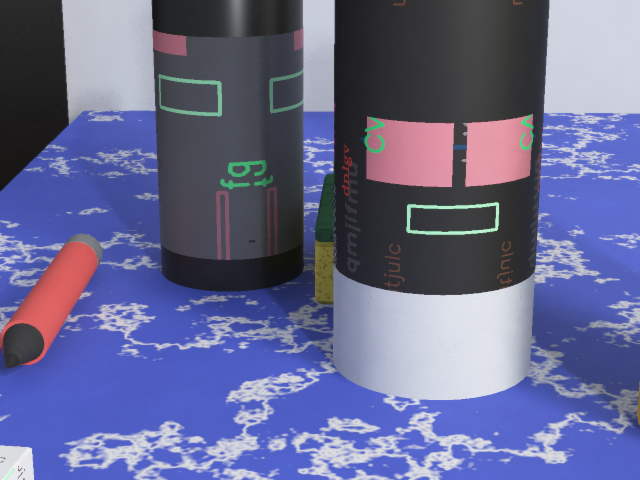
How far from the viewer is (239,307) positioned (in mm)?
552

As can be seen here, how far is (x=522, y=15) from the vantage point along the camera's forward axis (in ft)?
1.403

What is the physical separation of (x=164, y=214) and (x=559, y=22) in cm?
46.6

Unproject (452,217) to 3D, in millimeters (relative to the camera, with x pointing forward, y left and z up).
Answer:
(439, -46, 8)

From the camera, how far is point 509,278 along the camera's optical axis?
17.89 inches

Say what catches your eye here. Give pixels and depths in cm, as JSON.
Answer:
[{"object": "marker", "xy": [50, 302], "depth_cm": 50.8}]

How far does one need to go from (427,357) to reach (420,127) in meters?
0.083

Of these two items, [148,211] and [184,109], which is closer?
[184,109]

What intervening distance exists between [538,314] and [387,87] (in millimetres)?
157

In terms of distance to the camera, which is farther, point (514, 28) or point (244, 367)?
point (244, 367)

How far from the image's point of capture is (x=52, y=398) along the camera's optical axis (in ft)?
1.509

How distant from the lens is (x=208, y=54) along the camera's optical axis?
1.776 feet

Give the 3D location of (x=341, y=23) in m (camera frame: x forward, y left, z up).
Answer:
(0.444, -0.007, 0.075)

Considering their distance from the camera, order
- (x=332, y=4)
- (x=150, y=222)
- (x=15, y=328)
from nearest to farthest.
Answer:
(x=15, y=328) < (x=150, y=222) < (x=332, y=4)

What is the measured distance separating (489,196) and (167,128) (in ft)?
0.587

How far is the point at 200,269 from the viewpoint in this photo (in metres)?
0.571

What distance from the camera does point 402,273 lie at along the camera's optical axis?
1.469 feet

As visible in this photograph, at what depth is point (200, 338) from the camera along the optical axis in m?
0.517
